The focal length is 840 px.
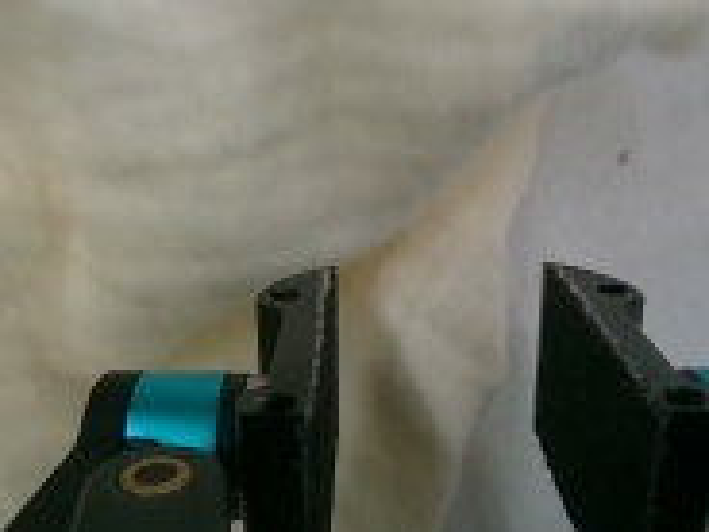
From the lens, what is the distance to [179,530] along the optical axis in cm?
6.2

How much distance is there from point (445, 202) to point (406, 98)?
0.76 inches

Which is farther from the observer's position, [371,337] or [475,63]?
[475,63]

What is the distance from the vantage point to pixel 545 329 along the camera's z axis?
0.10m

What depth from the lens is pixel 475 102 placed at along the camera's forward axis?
0.13 metres

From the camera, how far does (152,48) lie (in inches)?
5.54

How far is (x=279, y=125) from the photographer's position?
0.427 feet

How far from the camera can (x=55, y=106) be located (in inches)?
5.43

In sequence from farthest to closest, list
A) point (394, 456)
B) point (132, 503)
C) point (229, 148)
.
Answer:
point (229, 148) > point (394, 456) > point (132, 503)

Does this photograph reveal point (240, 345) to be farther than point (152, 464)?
Yes

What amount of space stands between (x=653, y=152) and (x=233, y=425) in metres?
0.09

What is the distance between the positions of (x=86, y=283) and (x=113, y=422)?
0.05 metres

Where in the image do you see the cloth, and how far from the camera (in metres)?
(17, 136), 0.136 metres

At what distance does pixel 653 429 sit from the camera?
0.07m

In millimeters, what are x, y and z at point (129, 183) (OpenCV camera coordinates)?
(-34, -12, 127)

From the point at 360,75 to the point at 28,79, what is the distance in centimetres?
5.7

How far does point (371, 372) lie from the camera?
106 millimetres

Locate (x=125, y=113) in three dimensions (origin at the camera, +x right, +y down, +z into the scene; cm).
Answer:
(-3.6, -2.4, 13.4)
